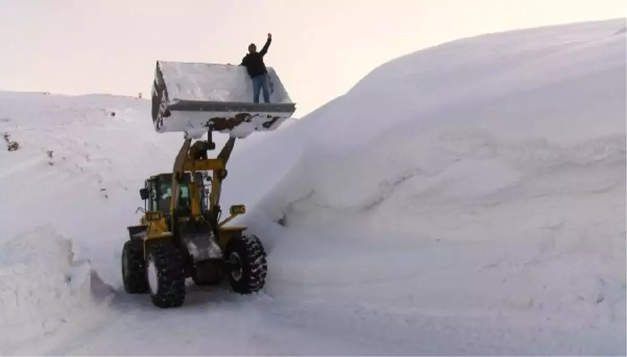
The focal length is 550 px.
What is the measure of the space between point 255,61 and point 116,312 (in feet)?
14.3

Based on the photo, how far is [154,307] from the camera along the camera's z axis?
8.05 metres

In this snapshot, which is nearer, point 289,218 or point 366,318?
point 366,318

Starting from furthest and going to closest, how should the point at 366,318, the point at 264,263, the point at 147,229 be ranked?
the point at 147,229, the point at 264,263, the point at 366,318

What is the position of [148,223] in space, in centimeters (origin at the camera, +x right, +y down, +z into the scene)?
(-308, 83, 1015)

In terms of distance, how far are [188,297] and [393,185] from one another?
369cm

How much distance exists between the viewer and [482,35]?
1360 centimetres

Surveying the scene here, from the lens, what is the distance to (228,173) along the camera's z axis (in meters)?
14.8

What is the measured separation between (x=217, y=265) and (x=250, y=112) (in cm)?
232

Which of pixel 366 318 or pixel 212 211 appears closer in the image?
pixel 366 318

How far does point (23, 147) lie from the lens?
20.0 meters

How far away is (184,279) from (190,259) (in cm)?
38

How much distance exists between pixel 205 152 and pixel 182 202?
965mm

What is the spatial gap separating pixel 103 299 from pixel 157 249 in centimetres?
146

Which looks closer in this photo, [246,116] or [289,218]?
[246,116]

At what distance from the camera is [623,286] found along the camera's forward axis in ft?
18.4

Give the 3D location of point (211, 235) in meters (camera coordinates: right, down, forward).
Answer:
(-1.58, 0.88, 8.50)

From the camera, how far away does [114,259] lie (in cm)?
1209

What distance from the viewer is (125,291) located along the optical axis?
9492mm

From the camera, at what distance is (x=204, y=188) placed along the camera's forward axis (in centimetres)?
912

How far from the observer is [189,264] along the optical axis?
812 centimetres

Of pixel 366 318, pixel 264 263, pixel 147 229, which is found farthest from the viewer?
pixel 147 229

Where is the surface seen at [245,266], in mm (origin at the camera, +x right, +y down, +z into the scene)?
(-1017, 1306, 8141)
